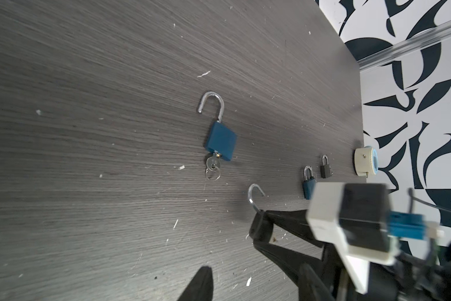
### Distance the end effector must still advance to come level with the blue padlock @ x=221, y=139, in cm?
about 17.4 centimeters

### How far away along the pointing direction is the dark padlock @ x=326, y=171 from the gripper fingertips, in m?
about 0.343 meters

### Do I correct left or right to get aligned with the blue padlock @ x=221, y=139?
left

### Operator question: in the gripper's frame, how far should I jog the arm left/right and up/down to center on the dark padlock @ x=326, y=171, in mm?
178 millimeters right, then 128 millimeters down

